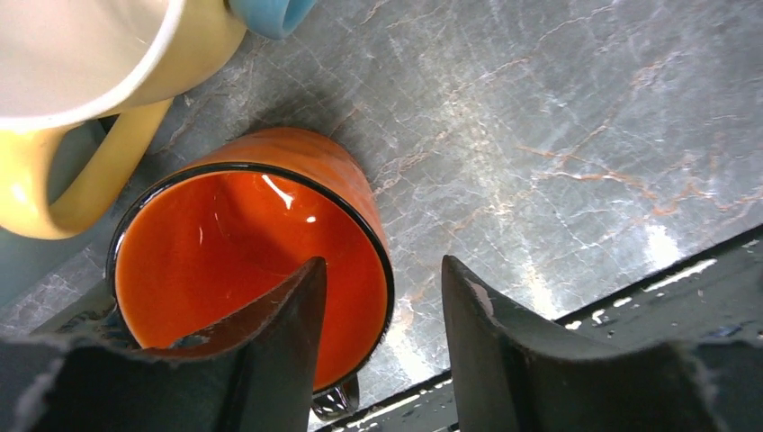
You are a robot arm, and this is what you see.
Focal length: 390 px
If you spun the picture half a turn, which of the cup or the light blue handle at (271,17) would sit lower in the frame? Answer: The light blue handle
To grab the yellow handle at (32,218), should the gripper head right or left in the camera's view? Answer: Left
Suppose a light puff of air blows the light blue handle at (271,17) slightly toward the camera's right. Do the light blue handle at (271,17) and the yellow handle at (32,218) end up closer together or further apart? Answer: Further apart
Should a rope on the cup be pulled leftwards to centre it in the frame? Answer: No
